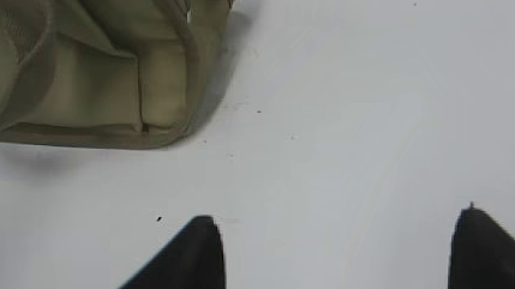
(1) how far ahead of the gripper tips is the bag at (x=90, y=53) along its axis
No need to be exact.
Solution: around 284mm
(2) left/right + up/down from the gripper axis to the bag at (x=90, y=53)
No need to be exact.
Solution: left: 158mm; down: 37mm
